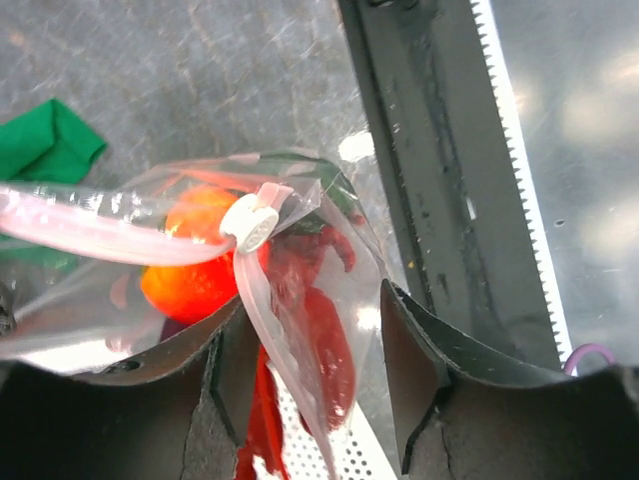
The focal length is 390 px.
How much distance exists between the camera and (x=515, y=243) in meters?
0.404

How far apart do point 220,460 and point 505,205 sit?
0.389 m

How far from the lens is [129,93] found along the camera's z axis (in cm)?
44.0

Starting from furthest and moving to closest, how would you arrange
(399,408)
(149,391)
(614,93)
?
(614,93) > (399,408) > (149,391)

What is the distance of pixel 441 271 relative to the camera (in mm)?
415

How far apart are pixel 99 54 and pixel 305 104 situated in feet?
0.807

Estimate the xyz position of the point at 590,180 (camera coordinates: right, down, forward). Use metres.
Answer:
(0.271, -0.062, 0.395)

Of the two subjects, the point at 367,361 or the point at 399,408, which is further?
the point at 367,361

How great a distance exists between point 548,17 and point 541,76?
59mm

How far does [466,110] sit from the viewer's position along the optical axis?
0.403m

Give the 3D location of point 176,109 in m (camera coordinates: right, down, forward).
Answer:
(-0.167, -0.147, 0.436)

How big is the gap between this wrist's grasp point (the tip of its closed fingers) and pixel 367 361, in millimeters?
305

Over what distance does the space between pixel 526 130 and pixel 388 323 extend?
14.16 inches

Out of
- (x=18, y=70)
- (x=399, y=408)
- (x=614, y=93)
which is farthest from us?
(x=18, y=70)

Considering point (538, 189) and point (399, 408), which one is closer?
point (399, 408)

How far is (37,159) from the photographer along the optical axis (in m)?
0.427

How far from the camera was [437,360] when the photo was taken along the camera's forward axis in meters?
0.077

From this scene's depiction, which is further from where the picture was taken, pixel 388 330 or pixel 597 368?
pixel 597 368

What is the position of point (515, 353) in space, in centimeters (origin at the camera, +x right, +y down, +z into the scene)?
(20.1, 11.8, 40.9)

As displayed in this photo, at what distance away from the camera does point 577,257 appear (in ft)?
1.313

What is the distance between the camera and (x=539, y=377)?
0.200 feet

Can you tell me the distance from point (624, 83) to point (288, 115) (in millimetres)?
343

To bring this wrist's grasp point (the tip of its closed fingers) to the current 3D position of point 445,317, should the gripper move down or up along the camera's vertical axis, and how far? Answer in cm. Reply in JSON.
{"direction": "down", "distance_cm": 6.3}

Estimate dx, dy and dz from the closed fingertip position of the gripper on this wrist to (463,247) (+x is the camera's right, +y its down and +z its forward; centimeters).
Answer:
(14.7, -1.2, 26.2)

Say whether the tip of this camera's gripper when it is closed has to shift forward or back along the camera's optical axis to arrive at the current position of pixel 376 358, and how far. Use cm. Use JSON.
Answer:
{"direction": "forward", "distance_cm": 27.8}

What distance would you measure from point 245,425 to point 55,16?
0.536 meters

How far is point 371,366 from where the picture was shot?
428 mm
